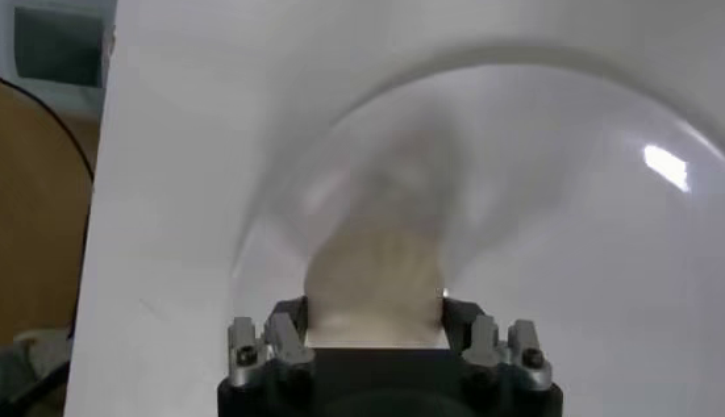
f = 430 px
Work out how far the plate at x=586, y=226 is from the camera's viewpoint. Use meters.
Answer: 0.255
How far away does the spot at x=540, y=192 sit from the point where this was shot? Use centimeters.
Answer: 25.4
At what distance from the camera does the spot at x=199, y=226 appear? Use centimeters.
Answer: 26.9
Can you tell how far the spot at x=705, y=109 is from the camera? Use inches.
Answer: 9.9
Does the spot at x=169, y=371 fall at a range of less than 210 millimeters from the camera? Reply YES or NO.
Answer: NO
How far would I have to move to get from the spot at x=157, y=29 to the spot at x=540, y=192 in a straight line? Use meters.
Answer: 0.252
